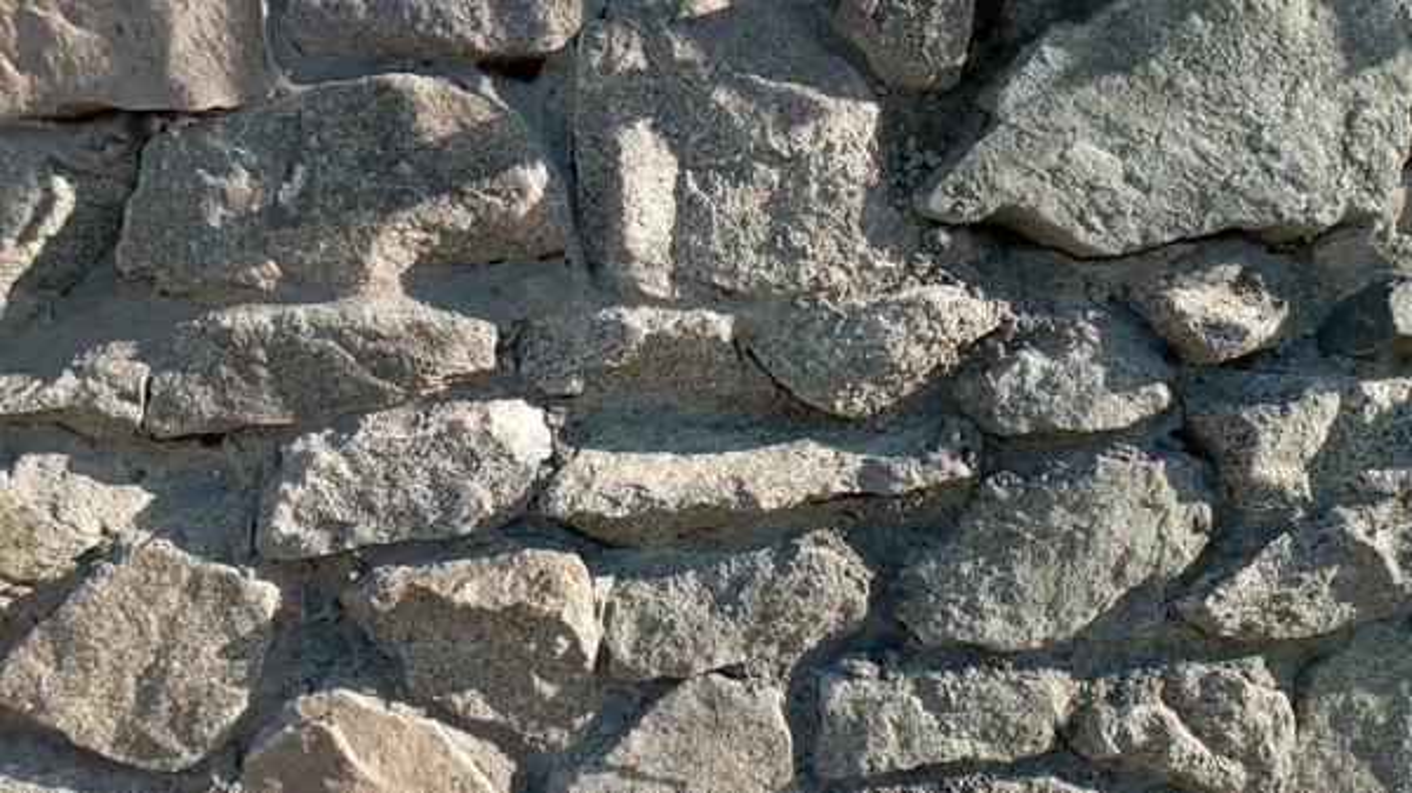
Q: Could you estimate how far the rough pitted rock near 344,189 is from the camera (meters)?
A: around 1.672 meters
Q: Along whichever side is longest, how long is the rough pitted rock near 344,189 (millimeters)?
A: around 340 millimeters
